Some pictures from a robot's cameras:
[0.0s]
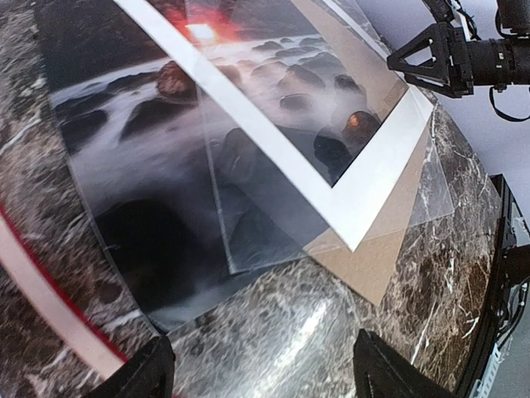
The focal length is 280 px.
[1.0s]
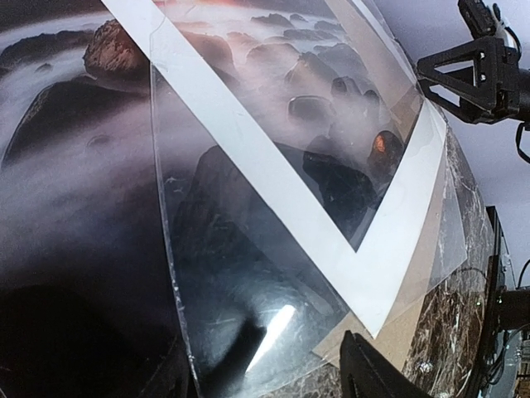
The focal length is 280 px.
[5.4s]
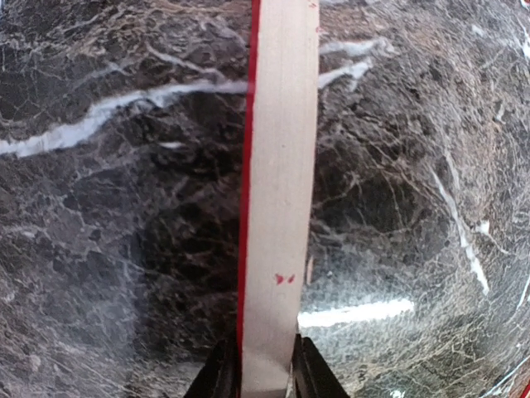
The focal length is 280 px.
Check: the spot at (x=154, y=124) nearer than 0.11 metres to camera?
Yes
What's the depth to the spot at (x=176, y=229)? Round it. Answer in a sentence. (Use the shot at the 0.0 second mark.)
The image puts the spot at (x=176, y=229) at a depth of 0.18 metres.
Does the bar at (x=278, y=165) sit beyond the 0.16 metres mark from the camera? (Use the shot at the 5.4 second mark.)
No
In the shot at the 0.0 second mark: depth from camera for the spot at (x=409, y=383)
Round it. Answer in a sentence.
The distance between the lens and the spot at (x=409, y=383) is 0.06 metres.
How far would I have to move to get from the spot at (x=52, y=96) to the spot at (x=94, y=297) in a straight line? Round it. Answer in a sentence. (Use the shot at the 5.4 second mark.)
The estimated distance from the spot at (x=94, y=297) to the spot at (x=52, y=96) is 0.07 metres.
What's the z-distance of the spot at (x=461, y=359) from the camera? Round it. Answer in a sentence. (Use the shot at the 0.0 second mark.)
The spot at (x=461, y=359) has a depth from the camera of 0.26 metres.
